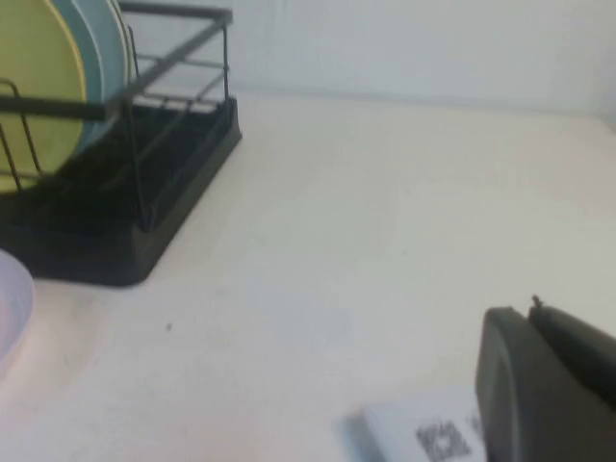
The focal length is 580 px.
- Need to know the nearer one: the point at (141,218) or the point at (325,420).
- Looking at the point at (141,218) and the point at (325,420), the camera sits closer to the point at (325,420).
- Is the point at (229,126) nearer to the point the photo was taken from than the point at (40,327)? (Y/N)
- N
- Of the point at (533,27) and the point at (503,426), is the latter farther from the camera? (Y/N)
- N
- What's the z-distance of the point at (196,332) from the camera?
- In this image, the depth of the point at (196,332) is roughly 35.0 cm.
